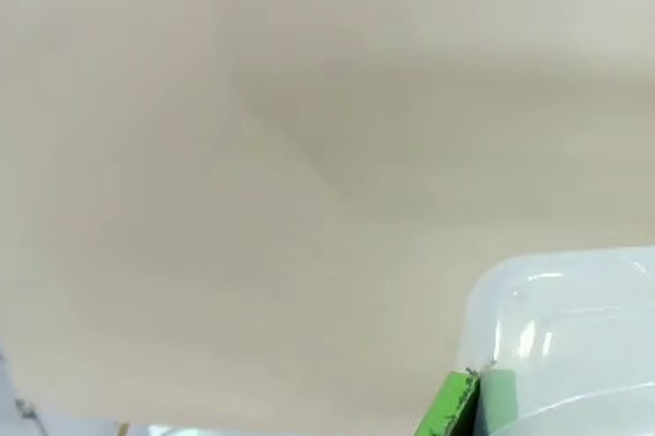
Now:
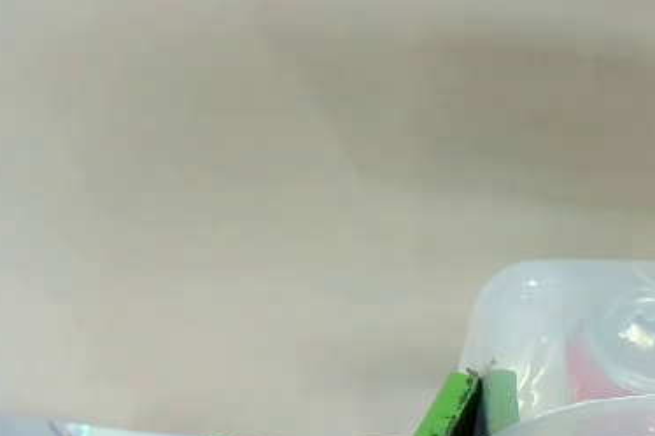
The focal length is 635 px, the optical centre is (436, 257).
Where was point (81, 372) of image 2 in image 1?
[256, 367]
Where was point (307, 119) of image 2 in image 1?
[585, 90]
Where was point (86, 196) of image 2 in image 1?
[327, 157]
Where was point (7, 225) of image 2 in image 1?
[210, 187]
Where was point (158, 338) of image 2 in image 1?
[367, 324]
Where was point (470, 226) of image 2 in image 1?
out of view
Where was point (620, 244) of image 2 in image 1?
out of view
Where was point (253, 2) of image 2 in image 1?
out of view
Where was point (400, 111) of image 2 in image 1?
out of view
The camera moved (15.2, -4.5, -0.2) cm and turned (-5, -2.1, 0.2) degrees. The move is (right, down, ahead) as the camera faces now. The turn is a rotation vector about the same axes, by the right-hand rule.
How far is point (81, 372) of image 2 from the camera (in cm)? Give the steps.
In image 1: (256, 367)
Lens distortion: too large to triangulate
Estimated depth ≈ 39.6 cm
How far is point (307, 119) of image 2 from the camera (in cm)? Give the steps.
In image 1: (585, 90)
Lens distortion: too large to triangulate
Estimated depth ≈ 30.5 cm
